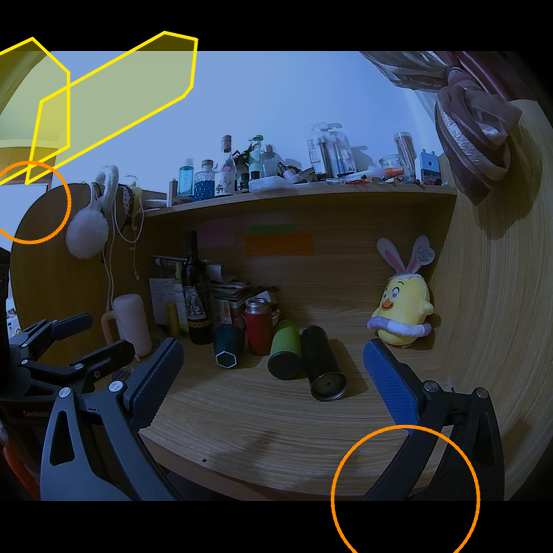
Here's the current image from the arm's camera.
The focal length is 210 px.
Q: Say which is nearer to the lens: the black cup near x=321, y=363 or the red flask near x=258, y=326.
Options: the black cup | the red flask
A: the black cup
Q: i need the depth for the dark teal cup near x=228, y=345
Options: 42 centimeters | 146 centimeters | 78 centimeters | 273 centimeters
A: 42 centimeters
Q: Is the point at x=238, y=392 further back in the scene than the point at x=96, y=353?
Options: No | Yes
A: Yes
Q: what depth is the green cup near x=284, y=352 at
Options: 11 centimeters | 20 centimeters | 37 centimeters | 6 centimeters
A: 37 centimeters
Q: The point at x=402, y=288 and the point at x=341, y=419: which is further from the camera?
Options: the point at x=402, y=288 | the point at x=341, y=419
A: the point at x=402, y=288
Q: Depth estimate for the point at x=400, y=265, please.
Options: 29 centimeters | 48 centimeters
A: 48 centimeters
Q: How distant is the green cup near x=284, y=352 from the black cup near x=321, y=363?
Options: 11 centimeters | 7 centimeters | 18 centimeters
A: 7 centimeters
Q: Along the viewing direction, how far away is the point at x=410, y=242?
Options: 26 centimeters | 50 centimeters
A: 50 centimeters
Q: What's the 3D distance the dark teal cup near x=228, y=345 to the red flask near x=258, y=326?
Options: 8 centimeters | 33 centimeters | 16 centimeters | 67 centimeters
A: 8 centimeters
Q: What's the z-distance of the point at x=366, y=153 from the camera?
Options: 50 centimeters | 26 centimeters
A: 50 centimeters
